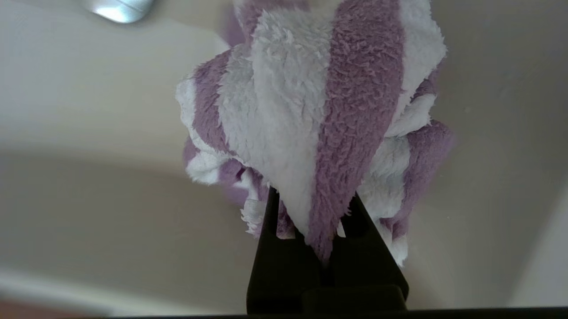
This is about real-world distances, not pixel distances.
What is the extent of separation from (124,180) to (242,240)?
0.409ft

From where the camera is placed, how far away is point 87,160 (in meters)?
0.27

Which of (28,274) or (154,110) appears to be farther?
(154,110)

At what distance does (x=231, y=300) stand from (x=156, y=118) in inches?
6.24

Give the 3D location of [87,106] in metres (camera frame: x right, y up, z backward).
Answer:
(-0.175, 0.047, -0.249)

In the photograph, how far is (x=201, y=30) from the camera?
213 mm

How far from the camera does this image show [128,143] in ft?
0.84

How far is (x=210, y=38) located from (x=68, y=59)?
13.0 cm

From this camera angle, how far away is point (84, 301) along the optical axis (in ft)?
0.60

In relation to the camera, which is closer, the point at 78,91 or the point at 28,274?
the point at 28,274

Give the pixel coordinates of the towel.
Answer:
[306,110]

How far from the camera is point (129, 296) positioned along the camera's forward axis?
18.6 cm

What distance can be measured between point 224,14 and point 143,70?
0.08 m

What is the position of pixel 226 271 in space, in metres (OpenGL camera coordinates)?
(-0.043, -0.080, -0.204)

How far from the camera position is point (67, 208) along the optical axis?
23.6cm

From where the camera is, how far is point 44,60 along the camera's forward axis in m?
0.24

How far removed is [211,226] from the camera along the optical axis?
0.23 metres
